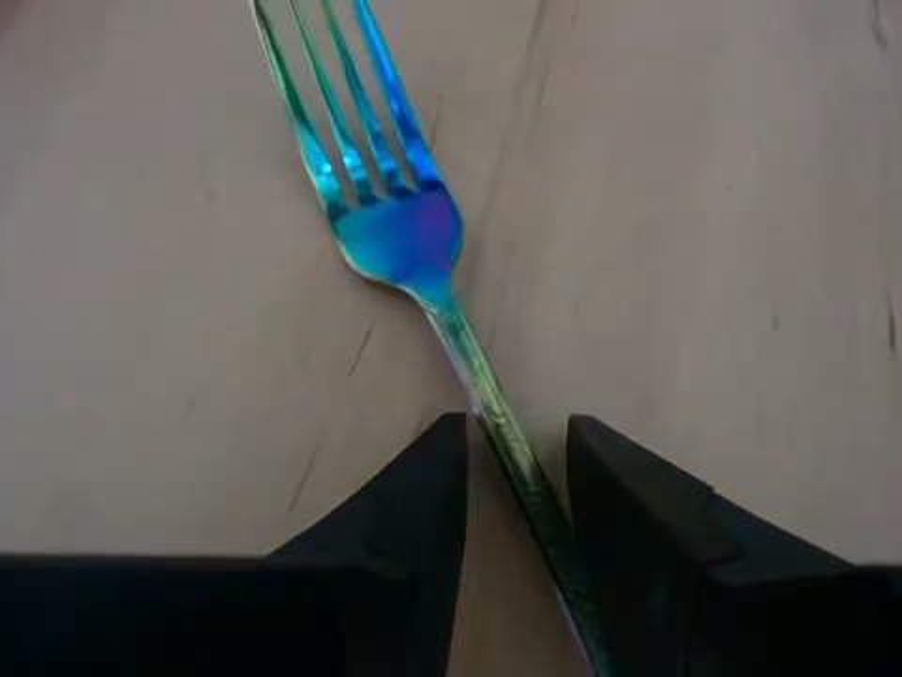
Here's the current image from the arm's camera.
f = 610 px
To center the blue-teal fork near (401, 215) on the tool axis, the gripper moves 0.9 inches left and 1.5 inches up.
